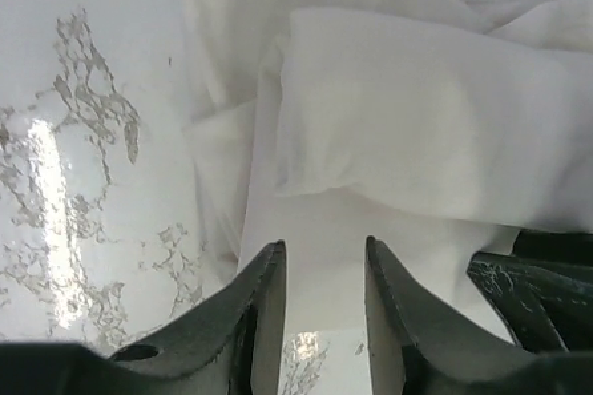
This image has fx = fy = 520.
**Question:** how far is the white cloth at [444, 121] in front of gripper along the direction its pointing
Give it in inches. Return JSON.
**Answer:** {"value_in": 2.5}

**Question:** Check whether the white cloth at [444, 121] lies right of the TCP. Return JSON.
**Answer:** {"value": true}

